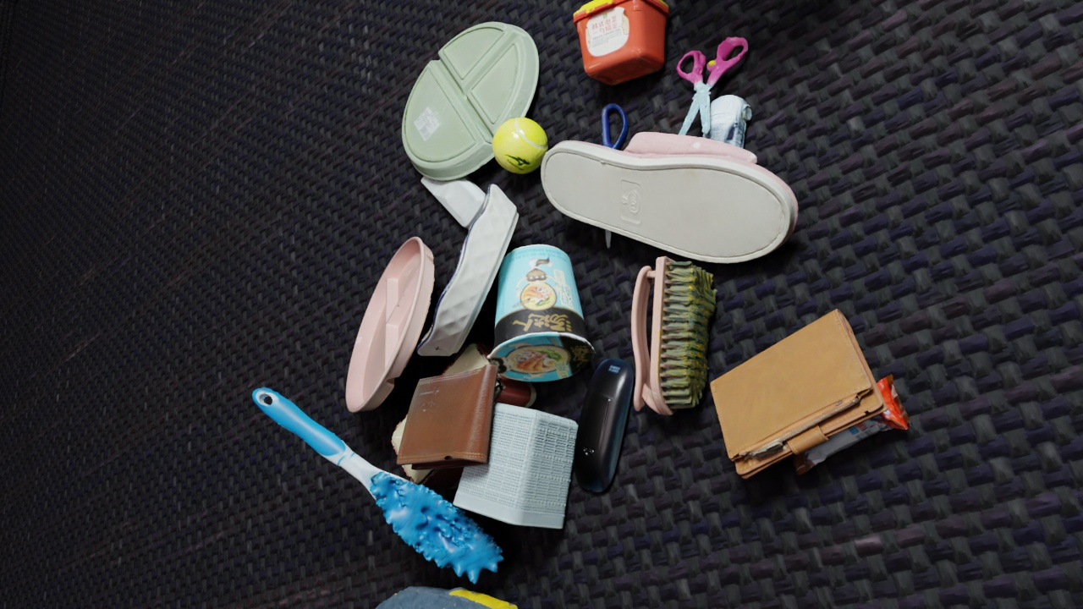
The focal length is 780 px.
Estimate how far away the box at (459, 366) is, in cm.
87.8
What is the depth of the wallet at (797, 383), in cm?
65.0
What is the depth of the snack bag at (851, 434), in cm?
63.2
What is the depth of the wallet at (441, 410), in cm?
80.6
